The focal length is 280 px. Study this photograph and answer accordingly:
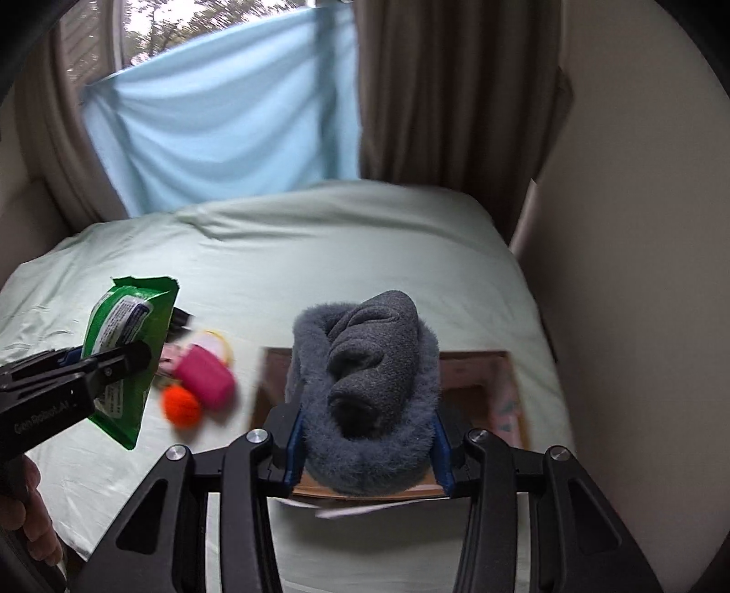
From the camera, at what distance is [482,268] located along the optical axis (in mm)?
554

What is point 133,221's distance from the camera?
75.2cm

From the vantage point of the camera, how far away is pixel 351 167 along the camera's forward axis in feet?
3.081

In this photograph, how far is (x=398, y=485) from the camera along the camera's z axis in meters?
0.091

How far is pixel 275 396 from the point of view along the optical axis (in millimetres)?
338

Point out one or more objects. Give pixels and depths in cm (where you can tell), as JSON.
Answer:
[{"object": "open cardboard box", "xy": [479, 379], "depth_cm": 37.7}, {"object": "beige wall", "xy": [639, 274]}, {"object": "light blue cloth", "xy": [219, 132], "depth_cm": 77.4}, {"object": "grey fuzzy slipper", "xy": [365, 388], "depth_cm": 9.7}]

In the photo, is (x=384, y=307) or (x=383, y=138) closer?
(x=384, y=307)

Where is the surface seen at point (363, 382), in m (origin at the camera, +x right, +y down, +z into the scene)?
(0.000, 0.025, 0.099)

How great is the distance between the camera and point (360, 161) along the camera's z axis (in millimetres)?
750

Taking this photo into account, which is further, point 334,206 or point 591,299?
point 334,206

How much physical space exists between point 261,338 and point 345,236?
0.301m

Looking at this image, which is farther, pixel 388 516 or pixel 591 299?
pixel 591 299

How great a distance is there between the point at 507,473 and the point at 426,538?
0.319 meters

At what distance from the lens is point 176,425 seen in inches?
13.44

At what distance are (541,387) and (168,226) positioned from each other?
1.052 metres

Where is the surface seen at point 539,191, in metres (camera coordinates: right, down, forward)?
(0.514, -0.352, 0.650)

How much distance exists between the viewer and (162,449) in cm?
33.1

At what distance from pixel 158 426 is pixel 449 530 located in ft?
1.578
